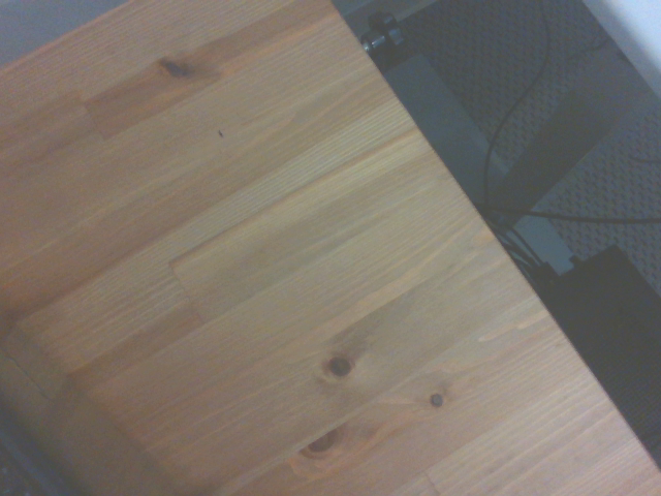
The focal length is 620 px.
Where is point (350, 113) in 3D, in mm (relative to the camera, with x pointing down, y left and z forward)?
(-91, -15, 401)

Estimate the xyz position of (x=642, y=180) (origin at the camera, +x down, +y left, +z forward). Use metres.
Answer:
(-0.138, -0.578, 1.156)

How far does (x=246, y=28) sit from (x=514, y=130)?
0.838 meters

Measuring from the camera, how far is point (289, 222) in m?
0.383

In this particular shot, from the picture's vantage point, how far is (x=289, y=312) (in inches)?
14.55

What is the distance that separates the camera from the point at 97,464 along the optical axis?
1.129 ft

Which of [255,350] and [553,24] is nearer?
[255,350]

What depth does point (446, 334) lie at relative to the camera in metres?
0.367

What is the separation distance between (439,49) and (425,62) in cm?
3.7

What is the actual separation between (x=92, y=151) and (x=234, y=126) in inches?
3.53

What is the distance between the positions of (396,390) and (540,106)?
3.094ft

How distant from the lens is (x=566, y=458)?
35.2 centimetres

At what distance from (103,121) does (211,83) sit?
72 mm

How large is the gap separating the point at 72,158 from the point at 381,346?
223mm

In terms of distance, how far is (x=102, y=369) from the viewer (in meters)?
0.360

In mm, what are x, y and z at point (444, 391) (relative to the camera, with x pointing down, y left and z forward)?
(78, -67, 360)

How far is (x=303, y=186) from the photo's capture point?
0.389m

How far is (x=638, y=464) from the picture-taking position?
35.1 centimetres

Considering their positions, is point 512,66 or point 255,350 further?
point 512,66

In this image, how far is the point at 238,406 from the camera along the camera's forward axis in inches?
14.03

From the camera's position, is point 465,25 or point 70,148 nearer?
point 70,148
